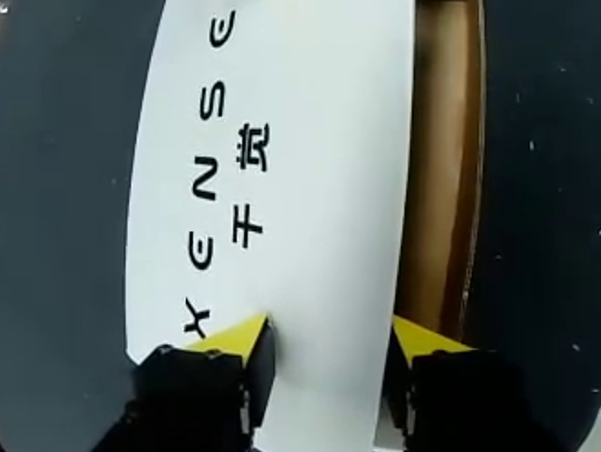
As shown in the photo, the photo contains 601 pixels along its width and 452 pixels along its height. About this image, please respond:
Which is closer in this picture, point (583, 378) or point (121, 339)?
point (583, 378)

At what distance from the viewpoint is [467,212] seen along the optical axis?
141mm

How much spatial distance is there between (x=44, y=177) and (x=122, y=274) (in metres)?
0.132

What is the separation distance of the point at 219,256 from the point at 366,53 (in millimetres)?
82

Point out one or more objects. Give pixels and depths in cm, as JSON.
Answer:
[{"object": "white printed lid panel", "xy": [275, 150], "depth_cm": 11.3}]

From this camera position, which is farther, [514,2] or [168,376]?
[514,2]

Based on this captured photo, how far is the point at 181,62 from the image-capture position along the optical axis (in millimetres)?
147

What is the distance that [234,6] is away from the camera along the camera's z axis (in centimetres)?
12.4

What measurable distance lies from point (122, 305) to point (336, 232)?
0.193 metres

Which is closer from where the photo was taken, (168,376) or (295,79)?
(168,376)

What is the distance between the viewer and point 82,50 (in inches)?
9.90

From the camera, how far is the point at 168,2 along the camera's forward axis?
0.520ft

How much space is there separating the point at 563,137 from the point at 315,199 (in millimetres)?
109

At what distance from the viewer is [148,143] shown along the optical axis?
0.164m

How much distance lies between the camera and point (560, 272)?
0.132 metres

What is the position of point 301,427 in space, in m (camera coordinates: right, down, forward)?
(-0.001, 0.066, 0.114)

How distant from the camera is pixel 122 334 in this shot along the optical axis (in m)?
0.237

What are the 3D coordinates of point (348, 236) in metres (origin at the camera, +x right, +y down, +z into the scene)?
(0.012, 0.003, 0.098)
